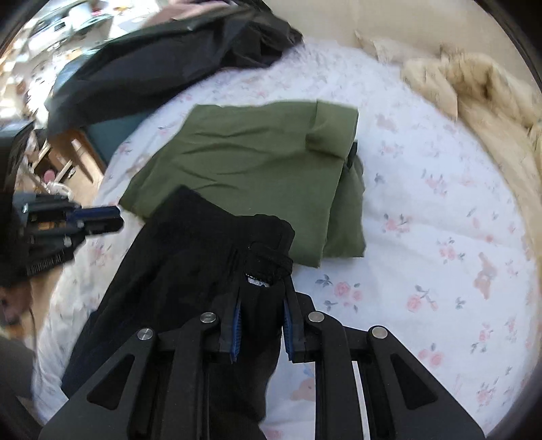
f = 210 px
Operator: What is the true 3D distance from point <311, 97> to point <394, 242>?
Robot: About 0.395 m
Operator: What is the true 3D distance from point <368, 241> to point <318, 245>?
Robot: About 0.081 m
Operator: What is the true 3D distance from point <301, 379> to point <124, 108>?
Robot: About 0.555 m
